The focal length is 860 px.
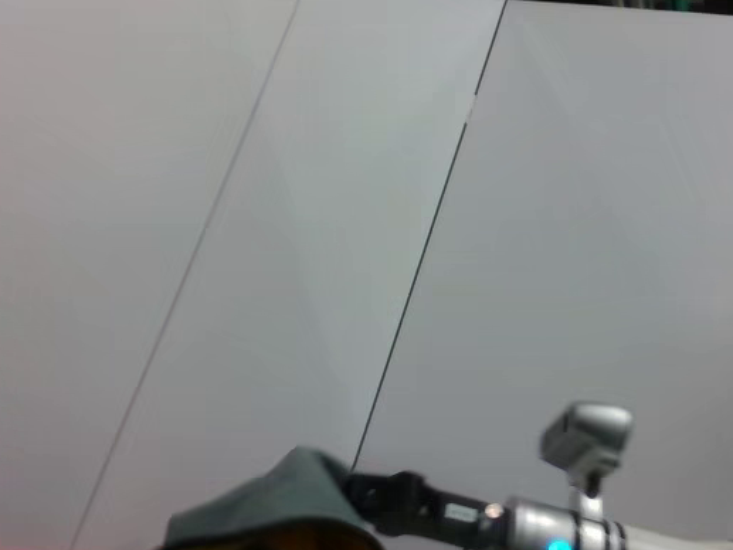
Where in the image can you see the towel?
(267, 545)

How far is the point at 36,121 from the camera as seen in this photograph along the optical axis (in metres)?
0.526

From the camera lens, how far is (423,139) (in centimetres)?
101.2

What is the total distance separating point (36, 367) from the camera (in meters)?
0.560

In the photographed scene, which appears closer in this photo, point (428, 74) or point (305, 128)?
point (305, 128)

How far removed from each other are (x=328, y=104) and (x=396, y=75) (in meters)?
0.141

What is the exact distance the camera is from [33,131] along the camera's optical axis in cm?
52.5

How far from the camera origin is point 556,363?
96.2cm

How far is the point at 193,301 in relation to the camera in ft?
2.264

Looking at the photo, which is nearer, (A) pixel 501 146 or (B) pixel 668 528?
(B) pixel 668 528

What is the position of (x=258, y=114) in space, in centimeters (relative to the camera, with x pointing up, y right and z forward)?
(13.5, -9.0, 72.6)

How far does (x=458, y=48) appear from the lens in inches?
41.70

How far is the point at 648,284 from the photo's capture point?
96.7cm

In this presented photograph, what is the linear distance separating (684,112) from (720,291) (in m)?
0.228

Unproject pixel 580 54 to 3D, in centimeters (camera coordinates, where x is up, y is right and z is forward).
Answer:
(28.0, 27.1, 109.8)

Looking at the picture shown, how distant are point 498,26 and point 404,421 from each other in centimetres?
54.0

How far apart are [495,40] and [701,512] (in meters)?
0.634

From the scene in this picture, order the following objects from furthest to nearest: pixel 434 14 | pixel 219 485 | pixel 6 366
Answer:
pixel 434 14
pixel 219 485
pixel 6 366
